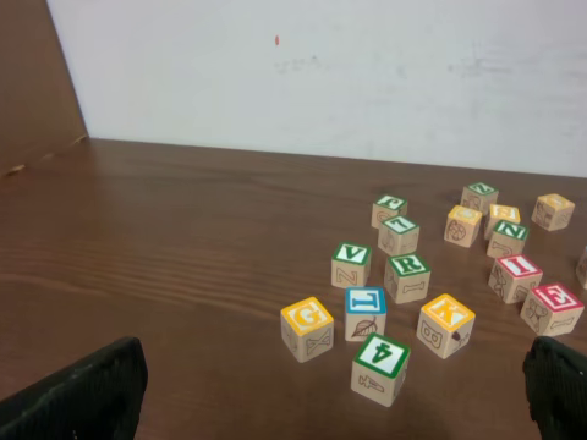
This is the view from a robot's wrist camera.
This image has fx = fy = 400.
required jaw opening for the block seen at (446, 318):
1.8 in
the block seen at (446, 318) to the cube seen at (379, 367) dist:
2.7 in
